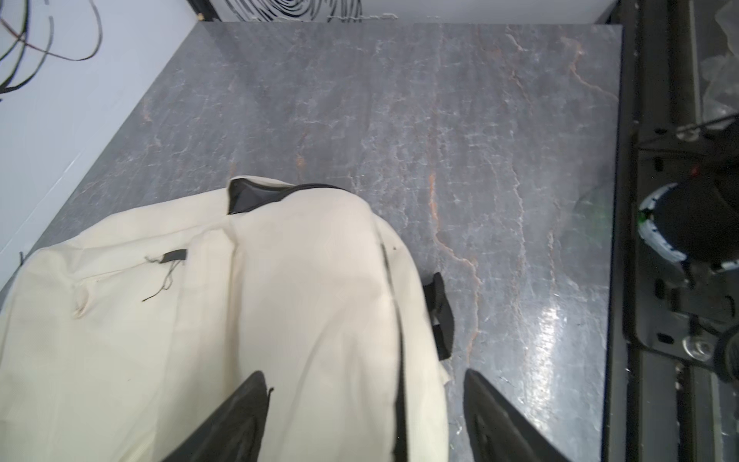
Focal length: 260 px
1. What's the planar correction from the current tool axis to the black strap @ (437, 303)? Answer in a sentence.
Go 5.7 cm to the right and 5.5 cm down.
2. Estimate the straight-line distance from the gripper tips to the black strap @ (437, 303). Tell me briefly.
Approximately 12.9 cm.
